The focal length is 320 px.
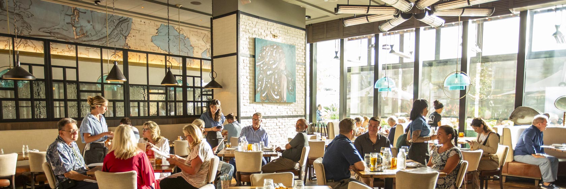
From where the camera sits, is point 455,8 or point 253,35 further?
point 253,35

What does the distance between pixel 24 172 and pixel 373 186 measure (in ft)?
18.3

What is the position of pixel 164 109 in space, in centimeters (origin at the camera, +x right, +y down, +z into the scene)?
(-320, 40, 875)

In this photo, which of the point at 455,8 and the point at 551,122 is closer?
the point at 455,8

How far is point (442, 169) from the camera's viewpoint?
3541mm

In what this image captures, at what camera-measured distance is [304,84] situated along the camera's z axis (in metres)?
9.45

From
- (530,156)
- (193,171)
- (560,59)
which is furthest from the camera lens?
(560,59)

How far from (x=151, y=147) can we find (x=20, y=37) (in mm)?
4996

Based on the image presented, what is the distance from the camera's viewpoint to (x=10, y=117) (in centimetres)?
680

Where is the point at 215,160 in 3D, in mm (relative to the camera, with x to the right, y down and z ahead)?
(-770, 754, 3715)

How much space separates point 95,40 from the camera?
8.41 metres

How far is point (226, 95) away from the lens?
25.3 feet

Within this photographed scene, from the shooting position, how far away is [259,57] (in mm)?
7902

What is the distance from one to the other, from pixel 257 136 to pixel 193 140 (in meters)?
2.12

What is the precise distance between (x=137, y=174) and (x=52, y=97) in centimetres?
504

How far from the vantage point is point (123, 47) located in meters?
8.85

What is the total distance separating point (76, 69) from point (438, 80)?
28.8 feet

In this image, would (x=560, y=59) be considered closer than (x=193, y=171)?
No

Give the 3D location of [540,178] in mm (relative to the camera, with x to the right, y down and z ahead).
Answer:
(4629, 1513, 5836)

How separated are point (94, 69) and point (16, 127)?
2.39m

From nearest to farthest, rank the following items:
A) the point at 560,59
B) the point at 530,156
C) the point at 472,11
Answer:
the point at 472,11
the point at 530,156
the point at 560,59

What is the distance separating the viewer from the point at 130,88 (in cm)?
820

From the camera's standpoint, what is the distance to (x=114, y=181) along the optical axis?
291cm
